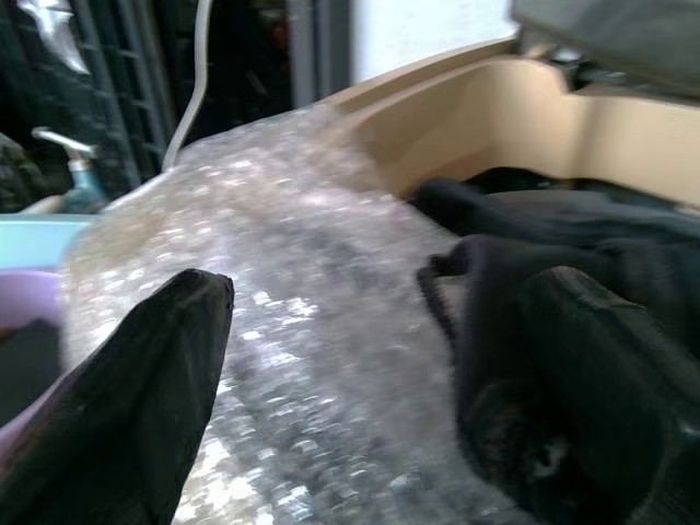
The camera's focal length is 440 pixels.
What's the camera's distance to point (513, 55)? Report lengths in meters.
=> 0.397
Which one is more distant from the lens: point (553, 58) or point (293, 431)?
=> point (553, 58)
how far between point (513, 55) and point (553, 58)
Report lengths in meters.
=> 0.038
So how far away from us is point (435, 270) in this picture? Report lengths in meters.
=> 0.120
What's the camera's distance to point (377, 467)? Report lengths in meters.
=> 0.096
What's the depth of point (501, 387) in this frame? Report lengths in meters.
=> 0.091
